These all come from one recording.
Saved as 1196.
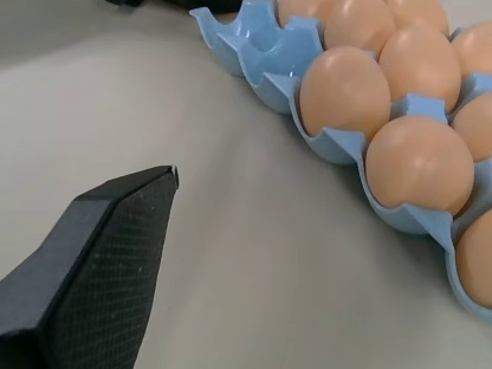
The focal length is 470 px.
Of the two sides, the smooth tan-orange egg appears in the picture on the right.
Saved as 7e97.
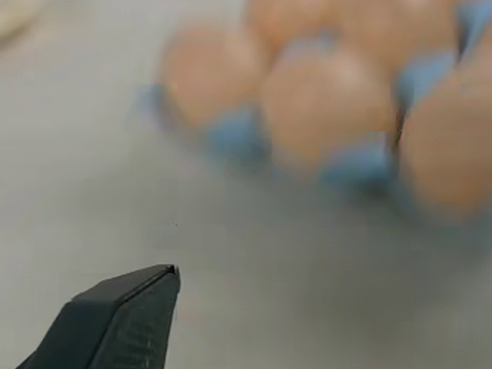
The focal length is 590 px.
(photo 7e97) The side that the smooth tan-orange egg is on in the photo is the right.
